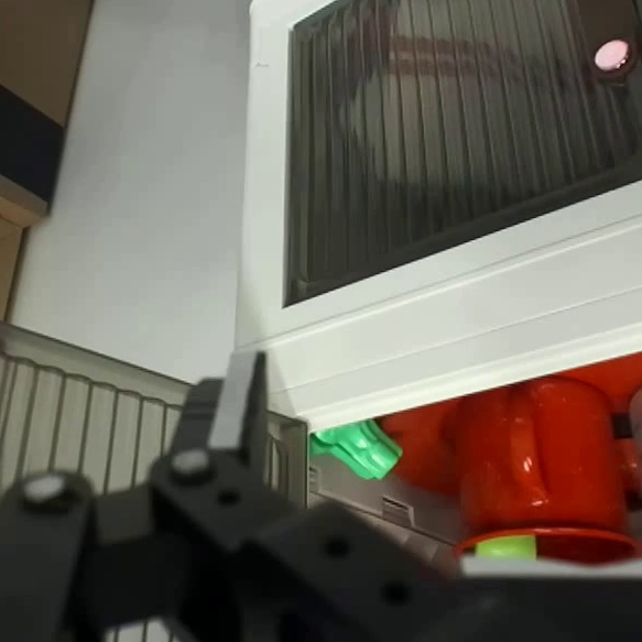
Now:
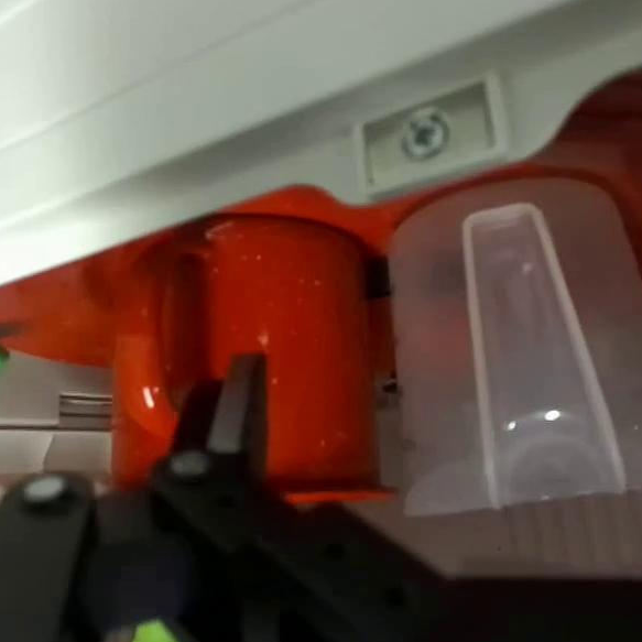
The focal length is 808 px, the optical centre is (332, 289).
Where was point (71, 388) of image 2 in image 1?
[388, 493]
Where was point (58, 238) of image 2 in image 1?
[538, 365]
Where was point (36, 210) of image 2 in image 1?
[532, 352]
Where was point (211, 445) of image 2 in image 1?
on the gripper
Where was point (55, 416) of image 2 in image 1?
[379, 510]
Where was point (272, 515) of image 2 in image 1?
on the gripper
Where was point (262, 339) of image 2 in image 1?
[569, 445]
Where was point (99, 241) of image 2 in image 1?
[557, 367]
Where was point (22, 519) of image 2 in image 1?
on the gripper
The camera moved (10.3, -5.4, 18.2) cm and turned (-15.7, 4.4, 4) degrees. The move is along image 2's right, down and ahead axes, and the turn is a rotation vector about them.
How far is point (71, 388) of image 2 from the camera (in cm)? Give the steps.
Same point in image 1: (388, 493)
Lens distortion: small
With the camera's turn undone = (388, 493) rotated by (15.7, -4.4, -4) degrees = (331, 265)
Parallax in x = 331 - 71 = 260 px
Pixels from centre = 331 - 332 = -1 px
Depth = (focal length * move right - pixels from centre * move ahead) / parallax = (808 * 10.3 - (-1) * 18.2) / 260 = (8322.4 - (-18.2)) / 260 = 8340.6 / 260 = 32.1 cm
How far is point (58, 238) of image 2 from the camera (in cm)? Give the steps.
Same point in image 1: (538, 365)
Lens distortion: small
With the camera's turn undone = (538, 365) rotated by (15.7, -4.4, -4) degrees = (472, 130)
Parallax in x = 472 - 58 = 414 px
Pixels from centre = 472 - 332 = 140 px
Depth = (focal length * move right - pixels from centre * move ahead) / parallax = (808 * 10.3 - 140 * 18.2) / 414 = (8322.4 - 2548) / 414 = 5774.4 / 414 = 13.9 cm
